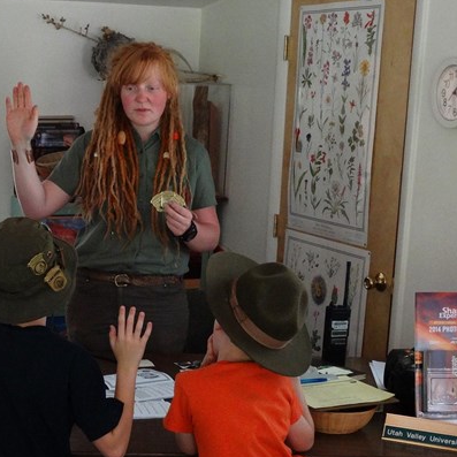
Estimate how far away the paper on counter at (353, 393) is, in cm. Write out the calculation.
Edges: (307, 403), (392, 394)
Actual span ≈ 20.6 cm
Apparent span = √((392 − 307)² + (403 − 394)²) = 85 px
Focal length ≈ 1000 px
Distance from the camera = focal length × actual span / apparent span = 1000 × 20.6 / 85 = 242.4 cm
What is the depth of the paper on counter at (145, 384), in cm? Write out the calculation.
Edges: (105, 385), (173, 385)
Actual span ≈ 17.8 cm
Apparent span = 173 − 105 = 68 px
Distance from the camera = focal length × actual span / apparent span = 1000 × 17.8 / 68 = 261.8 cm
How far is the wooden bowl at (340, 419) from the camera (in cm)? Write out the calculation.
Edges: (311, 414), (378, 410)
Actual span ≈ 15.3 cm
Apparent span = √((378 − 311)² + (414 − 410)²) = 67 px
Distance from the camera = focal length × actual span / apparent span = 1000 × 15.3 / 67 = 228.4 cm
